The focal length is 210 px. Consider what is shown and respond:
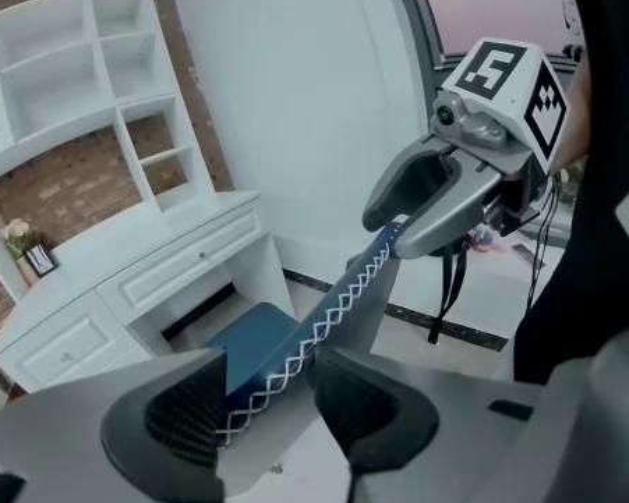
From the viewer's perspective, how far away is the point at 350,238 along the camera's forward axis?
3.423 feet

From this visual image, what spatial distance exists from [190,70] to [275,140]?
2.566 ft

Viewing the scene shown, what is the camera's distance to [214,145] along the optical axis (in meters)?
1.167

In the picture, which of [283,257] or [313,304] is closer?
[313,304]

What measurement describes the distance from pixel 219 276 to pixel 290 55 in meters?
1.316

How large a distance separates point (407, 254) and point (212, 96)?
1.434 meters

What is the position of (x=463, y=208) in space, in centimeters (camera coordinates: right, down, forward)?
(10.8, -3.0, 13.9)

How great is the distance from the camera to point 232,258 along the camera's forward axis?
116.3 cm

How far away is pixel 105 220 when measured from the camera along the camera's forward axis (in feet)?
2.241

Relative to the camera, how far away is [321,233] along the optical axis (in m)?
1.133

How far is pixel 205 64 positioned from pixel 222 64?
0.564ft

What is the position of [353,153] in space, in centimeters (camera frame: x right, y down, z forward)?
(16.6, -38.8, 80.9)

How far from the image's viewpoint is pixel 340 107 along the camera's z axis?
0.723 m

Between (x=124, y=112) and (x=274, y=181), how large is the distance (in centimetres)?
81.7

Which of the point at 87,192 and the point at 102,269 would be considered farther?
the point at 87,192

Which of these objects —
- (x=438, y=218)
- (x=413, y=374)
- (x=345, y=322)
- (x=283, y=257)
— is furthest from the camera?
(x=283, y=257)

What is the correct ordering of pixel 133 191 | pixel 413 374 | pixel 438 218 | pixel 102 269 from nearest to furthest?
pixel 413 374
pixel 438 218
pixel 102 269
pixel 133 191

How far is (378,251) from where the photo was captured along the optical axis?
0.159m

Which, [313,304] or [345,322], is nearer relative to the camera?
[345,322]

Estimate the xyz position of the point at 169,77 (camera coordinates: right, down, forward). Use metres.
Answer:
(-0.600, -0.791, 0.620)

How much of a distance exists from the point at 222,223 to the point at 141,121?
856 millimetres

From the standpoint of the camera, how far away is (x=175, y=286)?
1.736ft

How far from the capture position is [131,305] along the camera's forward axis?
43.0cm
